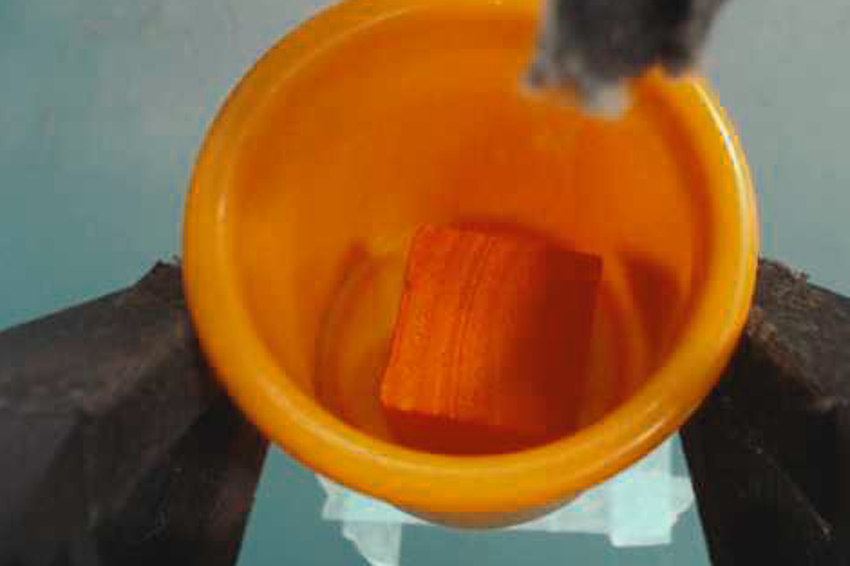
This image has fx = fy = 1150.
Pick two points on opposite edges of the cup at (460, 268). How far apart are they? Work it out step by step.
True size: about 5.5 cm
Endpoints: (188, 302), (756, 232)
Apparent size = sqrt((756 - 188)^2 + (302 - 232)^2) = 572 px
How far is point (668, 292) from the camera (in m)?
0.127
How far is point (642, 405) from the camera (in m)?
0.103
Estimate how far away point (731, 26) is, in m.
0.269
